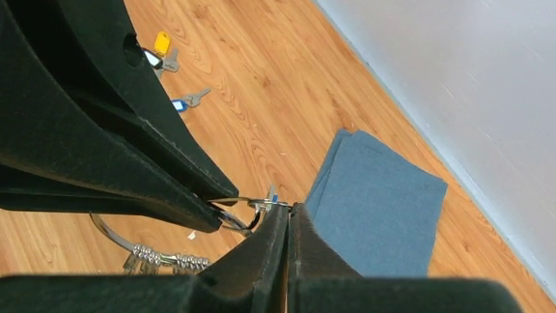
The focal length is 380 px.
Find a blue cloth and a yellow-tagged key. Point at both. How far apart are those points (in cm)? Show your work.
Blue cloth: at (374, 206), depth: about 58.3 cm
Yellow-tagged key: at (161, 43), depth: about 60.6 cm
Offset across the image: about 42.7 cm
Depth offset = 60.6 - 58.3 = 2.3 cm
Total distance = sqrt(offset across the image^2 + depth offset^2) = sqrt(42.7^2 + 2.3^2) = 42.8 cm
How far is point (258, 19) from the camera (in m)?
0.741
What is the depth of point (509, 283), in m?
0.628
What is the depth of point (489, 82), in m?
0.638
